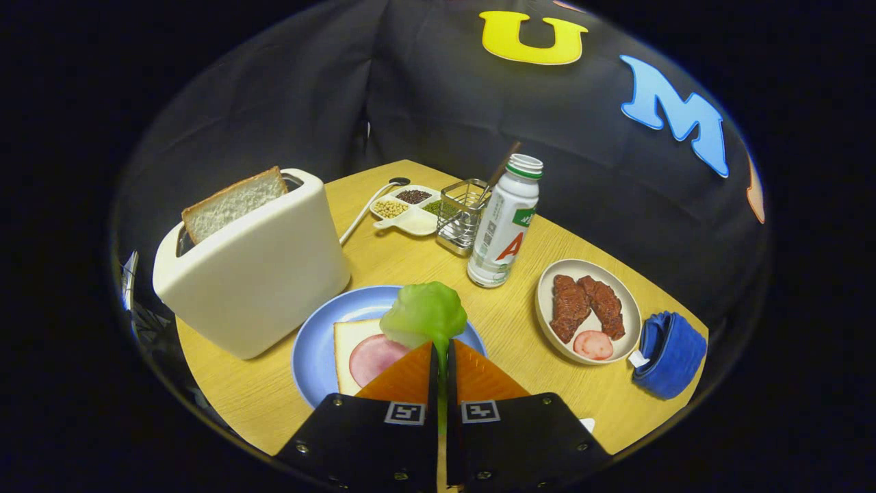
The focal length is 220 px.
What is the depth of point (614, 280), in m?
0.29
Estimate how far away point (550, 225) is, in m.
0.46
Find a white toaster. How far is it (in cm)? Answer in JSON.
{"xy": [260, 274], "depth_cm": 14.6}
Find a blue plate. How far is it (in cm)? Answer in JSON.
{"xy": [316, 342], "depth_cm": 18.5}
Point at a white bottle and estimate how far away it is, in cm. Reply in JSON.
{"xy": [505, 222], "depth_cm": 24.0}
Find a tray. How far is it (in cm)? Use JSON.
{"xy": [588, 308], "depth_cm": 25.5}
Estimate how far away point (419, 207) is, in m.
0.42
